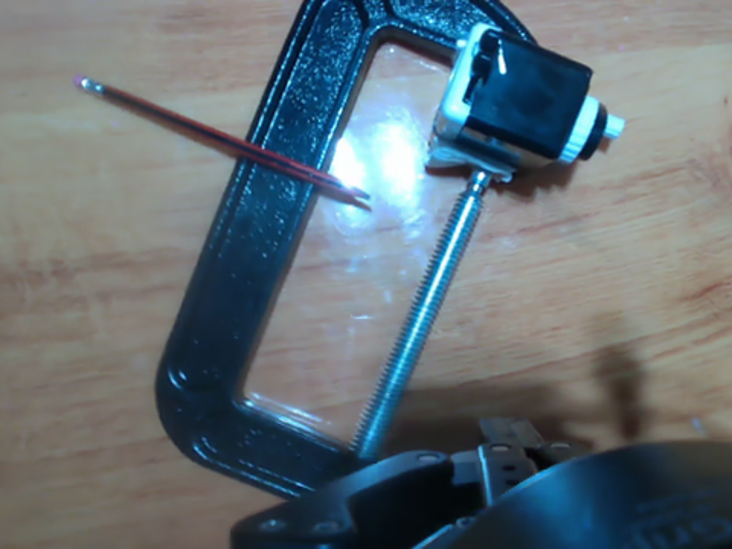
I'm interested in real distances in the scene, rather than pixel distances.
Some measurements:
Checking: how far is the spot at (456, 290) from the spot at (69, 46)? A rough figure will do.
roughly 26 cm
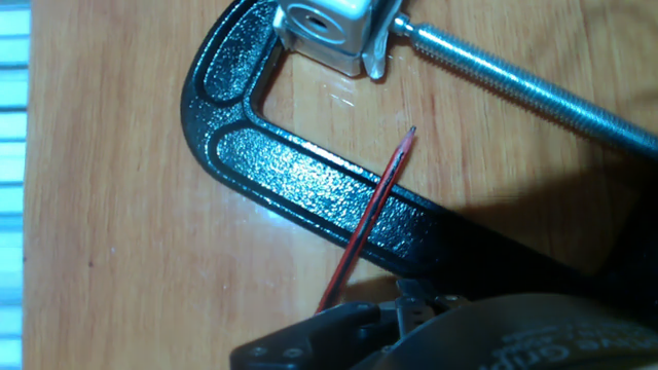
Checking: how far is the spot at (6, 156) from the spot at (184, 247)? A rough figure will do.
roughly 13 cm
